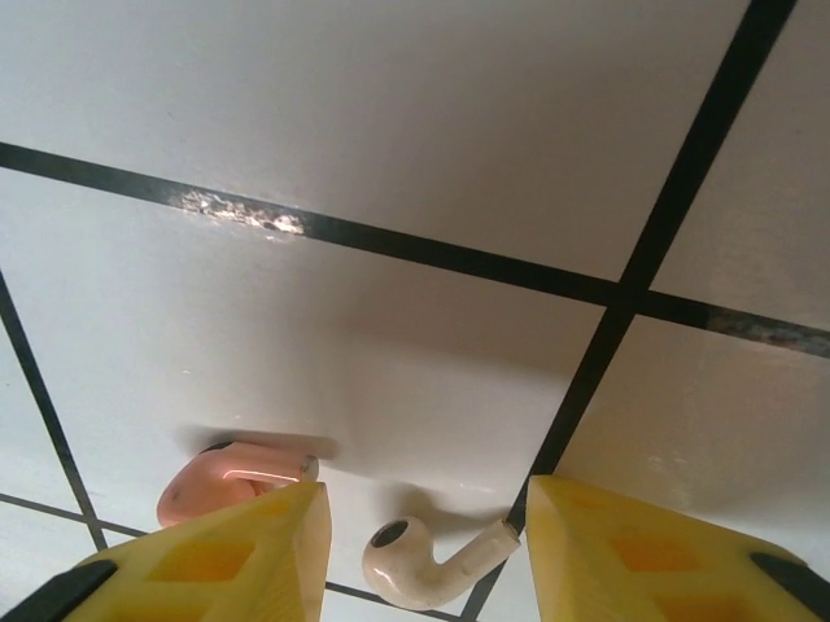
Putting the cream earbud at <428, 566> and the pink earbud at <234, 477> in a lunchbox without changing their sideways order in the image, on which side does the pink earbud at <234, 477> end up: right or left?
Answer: Left
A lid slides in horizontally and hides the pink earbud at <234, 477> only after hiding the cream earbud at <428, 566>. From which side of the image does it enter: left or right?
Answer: Right
